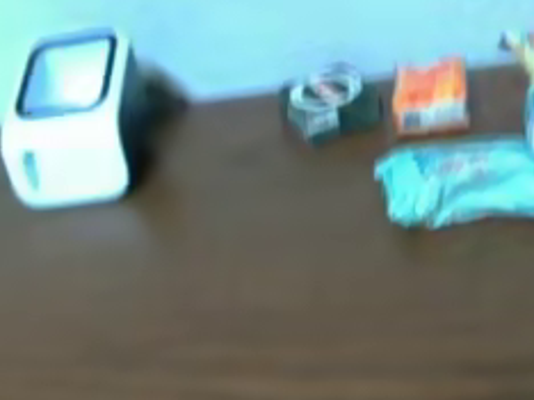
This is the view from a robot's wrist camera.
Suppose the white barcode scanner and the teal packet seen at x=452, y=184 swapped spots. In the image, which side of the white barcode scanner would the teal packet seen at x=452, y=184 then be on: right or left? left
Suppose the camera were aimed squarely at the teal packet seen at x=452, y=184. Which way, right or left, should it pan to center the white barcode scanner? left
